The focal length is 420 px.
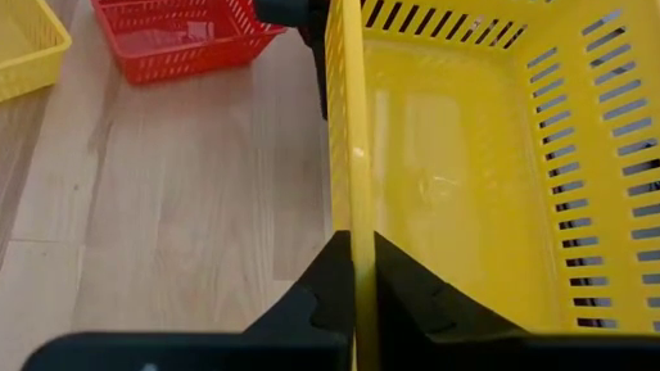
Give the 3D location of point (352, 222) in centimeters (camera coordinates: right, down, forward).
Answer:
(0.5, 0.8, 9.4)

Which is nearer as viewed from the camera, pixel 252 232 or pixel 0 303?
pixel 0 303

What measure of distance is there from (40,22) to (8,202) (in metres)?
0.130

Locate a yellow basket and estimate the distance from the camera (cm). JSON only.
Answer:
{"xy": [479, 135], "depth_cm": 19.6}

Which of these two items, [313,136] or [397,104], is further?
[313,136]

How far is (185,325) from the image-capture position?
0.293 m

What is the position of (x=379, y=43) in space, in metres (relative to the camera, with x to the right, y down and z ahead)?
(0.023, -0.067, 0.196)

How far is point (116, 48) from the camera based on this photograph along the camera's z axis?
296 millimetres

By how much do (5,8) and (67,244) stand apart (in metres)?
0.201

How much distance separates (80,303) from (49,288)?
0.072 ft

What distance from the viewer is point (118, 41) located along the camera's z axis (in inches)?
13.97

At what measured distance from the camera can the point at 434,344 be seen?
56 millimetres

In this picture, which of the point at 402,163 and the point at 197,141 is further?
the point at 197,141

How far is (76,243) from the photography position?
28.2 centimetres

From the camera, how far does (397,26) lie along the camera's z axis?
7.52 inches

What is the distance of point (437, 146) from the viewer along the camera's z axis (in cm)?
18.8

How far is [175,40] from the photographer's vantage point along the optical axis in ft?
1.246

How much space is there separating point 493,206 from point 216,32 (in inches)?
12.84
